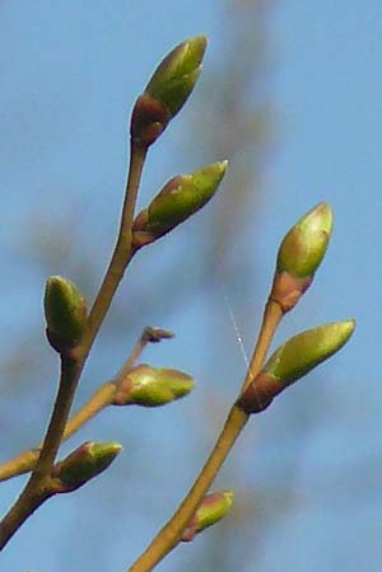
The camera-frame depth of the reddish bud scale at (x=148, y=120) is 17cm.
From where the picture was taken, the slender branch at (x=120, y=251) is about 16cm away.
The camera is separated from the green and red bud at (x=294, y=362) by 17cm.
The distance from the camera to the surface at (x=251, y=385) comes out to 17cm.
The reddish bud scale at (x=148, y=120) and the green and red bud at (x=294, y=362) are 2cm apart.
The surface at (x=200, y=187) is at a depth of 16cm.
